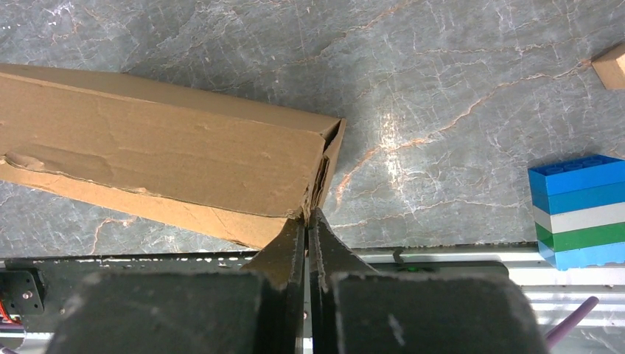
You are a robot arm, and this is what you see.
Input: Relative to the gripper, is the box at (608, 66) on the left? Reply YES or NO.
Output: NO
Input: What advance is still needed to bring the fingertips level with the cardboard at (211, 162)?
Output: 2.3 centimetres forward.
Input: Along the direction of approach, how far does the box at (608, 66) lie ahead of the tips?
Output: Around 16.7 centimetres forward.
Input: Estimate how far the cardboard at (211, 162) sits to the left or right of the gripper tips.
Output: Close to 4.7 centimetres to the left.
